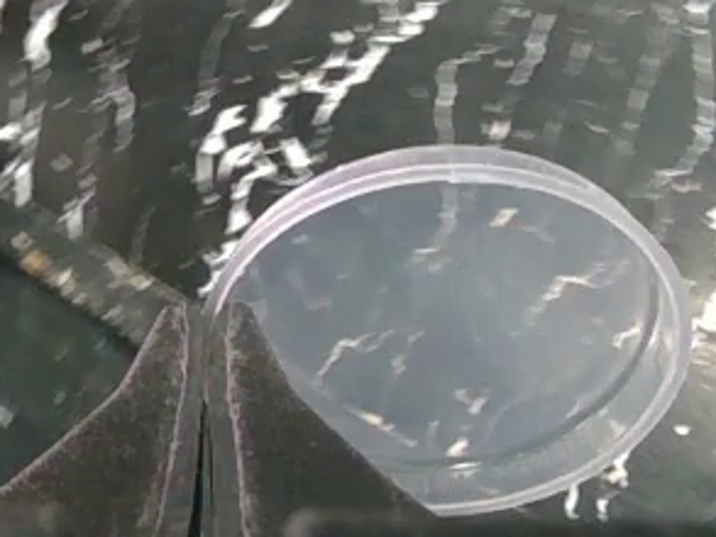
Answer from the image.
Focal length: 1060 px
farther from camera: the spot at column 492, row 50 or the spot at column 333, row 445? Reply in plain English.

I'd go with the spot at column 492, row 50.

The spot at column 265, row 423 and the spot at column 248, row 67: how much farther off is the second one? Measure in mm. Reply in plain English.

It's 307 mm deeper.

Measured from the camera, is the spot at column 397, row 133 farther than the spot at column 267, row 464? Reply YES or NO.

YES

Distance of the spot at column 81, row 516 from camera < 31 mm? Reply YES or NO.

NO

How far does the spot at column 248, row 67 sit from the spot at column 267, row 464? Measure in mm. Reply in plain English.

Just about 332 mm.

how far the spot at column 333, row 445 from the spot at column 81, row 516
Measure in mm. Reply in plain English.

25 mm or so.

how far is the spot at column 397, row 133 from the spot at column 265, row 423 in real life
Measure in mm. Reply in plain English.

approx 290 mm

